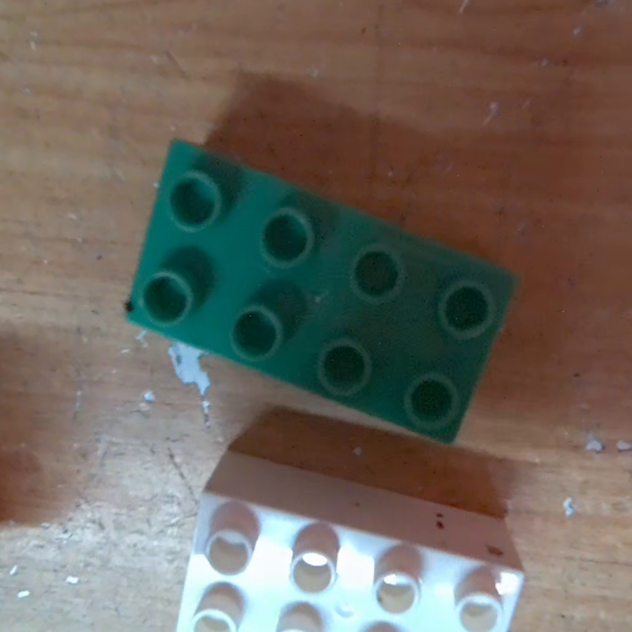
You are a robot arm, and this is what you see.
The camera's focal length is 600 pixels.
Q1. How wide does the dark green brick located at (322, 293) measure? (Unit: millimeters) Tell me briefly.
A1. The dark green brick located at (322, 293) measures 32 millimetres across.

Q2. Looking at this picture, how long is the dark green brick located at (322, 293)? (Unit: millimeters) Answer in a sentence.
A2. The longest visible dimension of the dark green brick located at (322, 293) is 64 millimetres.

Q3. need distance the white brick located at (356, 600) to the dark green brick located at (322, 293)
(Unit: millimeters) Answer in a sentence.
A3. In the real scene, the white brick located at (356, 600) and the dark green brick located at (322, 293) are separated by 58 millimetres, point to point.

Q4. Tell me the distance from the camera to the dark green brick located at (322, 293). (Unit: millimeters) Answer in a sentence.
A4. In this image, the depth of the dark green brick located at (322, 293) is roughly 106 millimetres.

